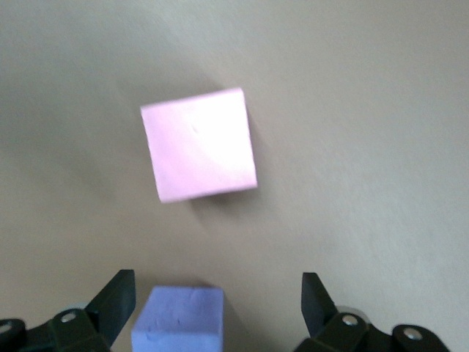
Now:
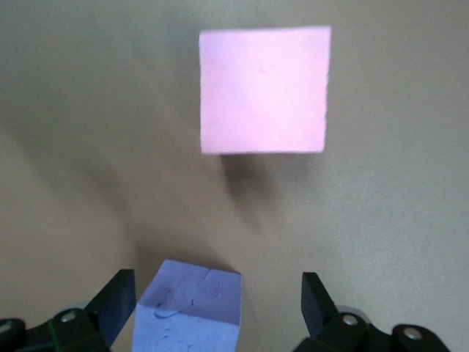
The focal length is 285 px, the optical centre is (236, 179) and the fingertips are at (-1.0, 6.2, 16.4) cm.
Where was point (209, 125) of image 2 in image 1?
[162, 180]
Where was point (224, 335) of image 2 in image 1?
[208, 347]
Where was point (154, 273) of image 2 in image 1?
[145, 300]
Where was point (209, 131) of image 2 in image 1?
[163, 184]
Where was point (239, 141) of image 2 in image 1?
[189, 188]
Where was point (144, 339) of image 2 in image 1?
out of view
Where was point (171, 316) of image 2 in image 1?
[161, 337]
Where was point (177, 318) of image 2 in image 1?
[166, 338]
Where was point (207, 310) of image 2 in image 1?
[192, 326]
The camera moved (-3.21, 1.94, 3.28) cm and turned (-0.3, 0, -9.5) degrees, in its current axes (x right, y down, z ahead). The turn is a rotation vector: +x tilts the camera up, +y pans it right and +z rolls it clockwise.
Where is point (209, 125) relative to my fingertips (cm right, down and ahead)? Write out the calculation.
Same point in image 1: (162, 180)
Lens distortion: small
With the camera's turn undone = (162, 180) rotated by (0.3, 0, 9.5) degrees = (163, 166)
Disparity in x = 163 - 209 = -46 px
Pixels from centre = 163 - 236 = -73 px
Depth = (focal length · move right - pixels from centre · move ahead) / disparity = (285 · (-3.21) - (-73) · 3.28) / (-46) = (-914.85 - (-239.44)) / (-46) = -675.41 / (-46) = 14.7 cm
Right of the camera = (x - centre x) · depth / focal length = (209 - 236) · 14.7 / 285 = -1.4 cm
Down from the camera = (y - centre y) · depth / focal length = (125 - 179) · 14.7 / 285 = -2.8 cm
Offset = (right, down, depth) - fingertips = (-1.4, -2.8, 14.7) - (-1.0, 6.2, 16.4) = (-0.4, -9.0, -1.7) cm
Would the fingertips close on that exact spot? no
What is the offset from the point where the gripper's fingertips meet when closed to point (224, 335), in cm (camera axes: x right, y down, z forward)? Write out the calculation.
Same point in image 1: (208, 347)
Lens distortion: small
With the camera's turn undone = (208, 347) rotated by (0.3, 0, 9.5) degrees = (181, 338)
Disparity in x = 181 - 224 = -43 px
Pixels from centre = 181 - 236 = -55 px
Depth = (focal length · move right - pixels from centre · move ahead) / disparity = (285 · (-3.21) - (-55) · 3.28) / (-43) = (-914.85 - (-180.4)) / (-43) = -734.45 / (-43) = 17.1 cm
Right of the camera = (x - centre x) · depth / focal length = (224 - 236) · 17.1 / 285 = -0.7 cm
Down from the camera = (y - centre y) · depth / focal length = (335 - 179) · 17.1 / 285 = 9.4 cm
Offset = (right, down, depth) - fingertips = (-0.7, 9.4, 17.1) - (-1.0, 6.2, 16.4) = (0.3, 3.2, 0.7) cm
Would the fingertips close on that exact spot? no
